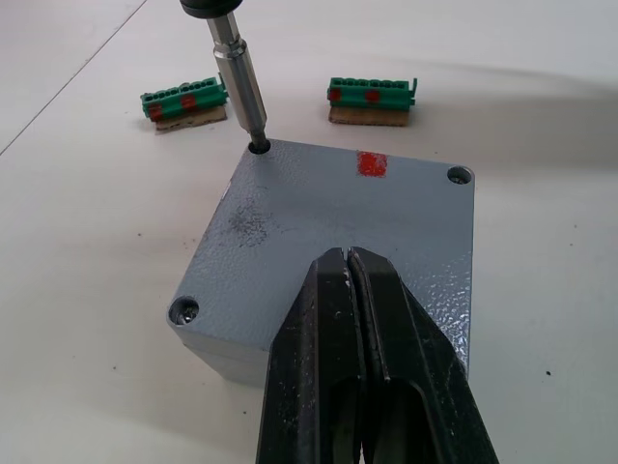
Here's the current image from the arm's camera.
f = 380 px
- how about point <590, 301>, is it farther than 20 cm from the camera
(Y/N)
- N
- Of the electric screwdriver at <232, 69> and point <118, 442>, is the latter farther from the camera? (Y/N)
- Y
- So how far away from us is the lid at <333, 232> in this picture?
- 10.8 cm
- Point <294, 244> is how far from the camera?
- 10.6 cm
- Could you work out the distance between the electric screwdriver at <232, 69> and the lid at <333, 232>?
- 5.2 cm
